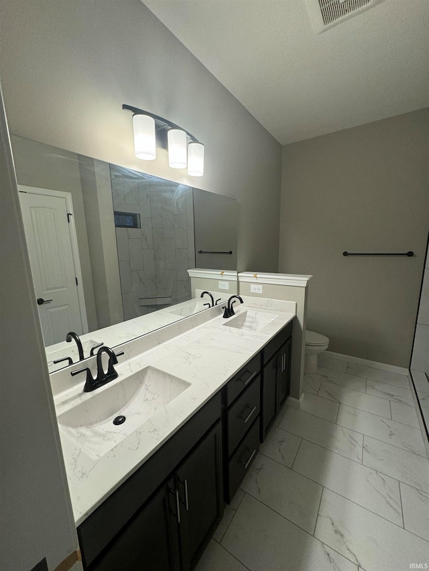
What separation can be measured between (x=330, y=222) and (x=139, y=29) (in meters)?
2.28

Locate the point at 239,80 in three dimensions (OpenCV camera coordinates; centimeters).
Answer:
(18, -146, 168)

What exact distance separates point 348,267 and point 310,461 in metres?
1.90

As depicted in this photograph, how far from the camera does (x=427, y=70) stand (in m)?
1.62

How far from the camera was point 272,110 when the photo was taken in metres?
2.04

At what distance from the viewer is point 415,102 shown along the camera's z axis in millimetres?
1965

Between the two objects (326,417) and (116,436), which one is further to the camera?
(326,417)

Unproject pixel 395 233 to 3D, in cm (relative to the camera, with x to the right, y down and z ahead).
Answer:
(176, -50, 229)

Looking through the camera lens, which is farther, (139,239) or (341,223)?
(341,223)

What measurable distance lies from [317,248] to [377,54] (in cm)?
162

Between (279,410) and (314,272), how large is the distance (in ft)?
5.38

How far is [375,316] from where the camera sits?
248cm

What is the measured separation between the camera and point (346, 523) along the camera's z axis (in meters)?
1.19

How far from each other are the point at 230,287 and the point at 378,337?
175 centimetres

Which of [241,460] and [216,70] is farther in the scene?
[216,70]

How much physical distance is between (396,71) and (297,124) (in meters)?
0.80

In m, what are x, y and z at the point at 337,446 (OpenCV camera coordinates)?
(0.85, 1.12, 1.63)

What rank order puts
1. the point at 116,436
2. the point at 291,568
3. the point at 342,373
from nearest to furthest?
the point at 116,436 < the point at 291,568 < the point at 342,373

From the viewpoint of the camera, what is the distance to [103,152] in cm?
104

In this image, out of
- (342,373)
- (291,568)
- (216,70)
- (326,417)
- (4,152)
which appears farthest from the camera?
(342,373)

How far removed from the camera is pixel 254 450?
138cm

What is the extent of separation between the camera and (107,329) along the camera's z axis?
112cm

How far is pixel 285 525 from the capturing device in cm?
119
